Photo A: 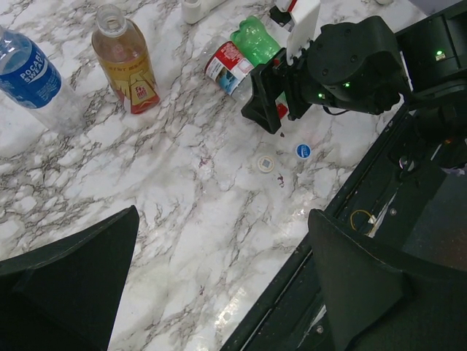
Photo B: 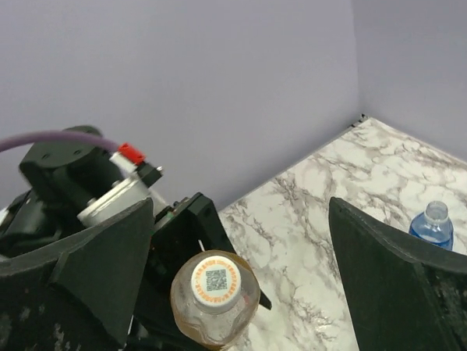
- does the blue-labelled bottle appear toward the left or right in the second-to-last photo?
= left
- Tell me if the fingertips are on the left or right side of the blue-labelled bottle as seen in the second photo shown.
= left
